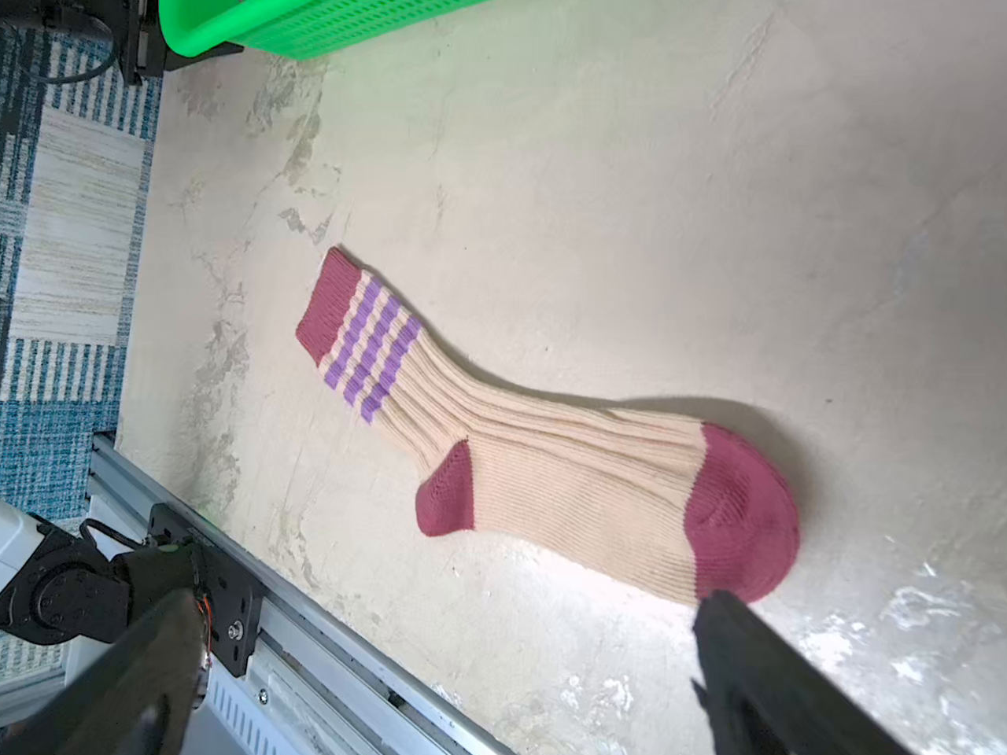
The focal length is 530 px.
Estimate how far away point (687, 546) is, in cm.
22.3
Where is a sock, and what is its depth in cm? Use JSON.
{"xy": [647, 495], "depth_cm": 23.3}
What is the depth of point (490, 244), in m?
0.303
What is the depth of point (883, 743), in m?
0.063
